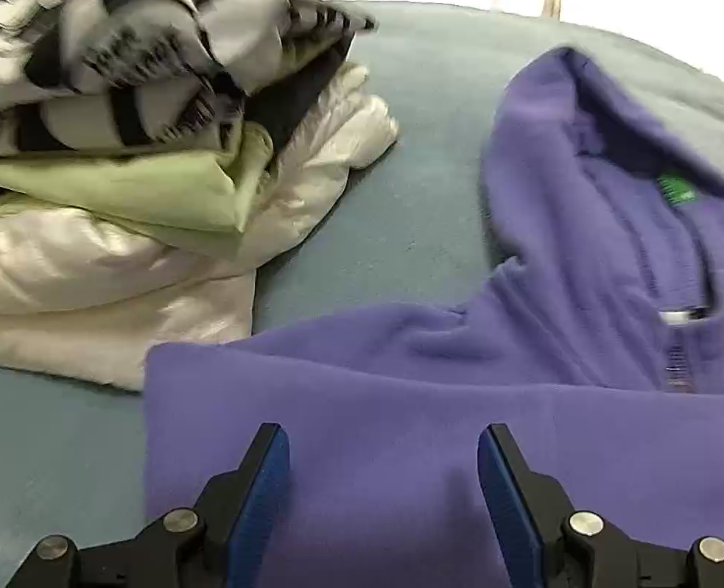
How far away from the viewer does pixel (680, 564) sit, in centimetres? 6 centimetres
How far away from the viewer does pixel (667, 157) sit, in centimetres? 28 centimetres
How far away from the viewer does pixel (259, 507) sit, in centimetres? 8 centimetres
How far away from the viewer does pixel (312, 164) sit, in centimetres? 24 centimetres
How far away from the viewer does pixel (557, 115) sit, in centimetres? 25 centimetres
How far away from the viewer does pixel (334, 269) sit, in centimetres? 22 centimetres
